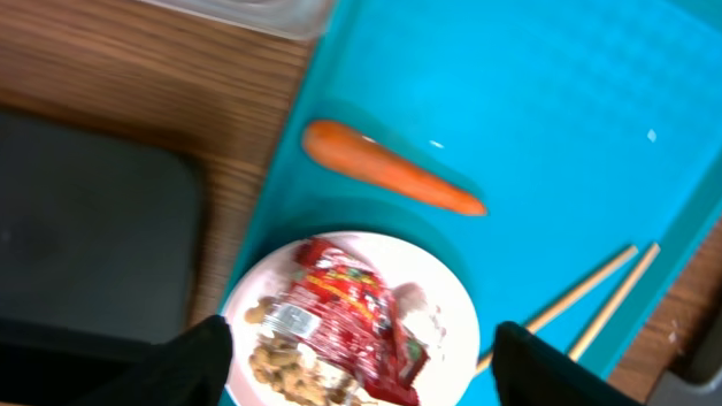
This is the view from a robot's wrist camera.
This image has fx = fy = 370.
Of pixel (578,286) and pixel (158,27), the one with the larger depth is pixel (578,286).
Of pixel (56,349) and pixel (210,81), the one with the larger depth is pixel (56,349).
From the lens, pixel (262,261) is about 9.5 inches away.
